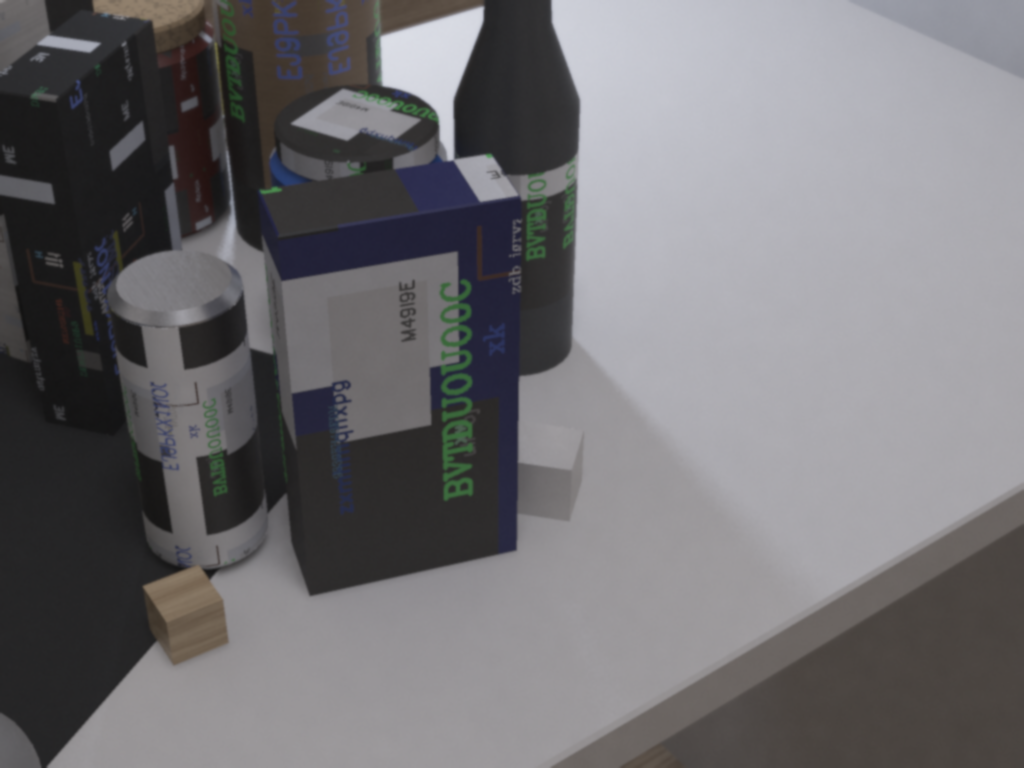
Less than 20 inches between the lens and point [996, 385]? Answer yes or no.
no

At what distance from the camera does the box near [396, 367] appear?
25.3 inches

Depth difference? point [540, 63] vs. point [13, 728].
6.8 inches

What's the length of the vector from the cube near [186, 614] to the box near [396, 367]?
5.1 inches

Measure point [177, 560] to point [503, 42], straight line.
10.6 inches

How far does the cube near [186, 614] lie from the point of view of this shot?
25.7 inches

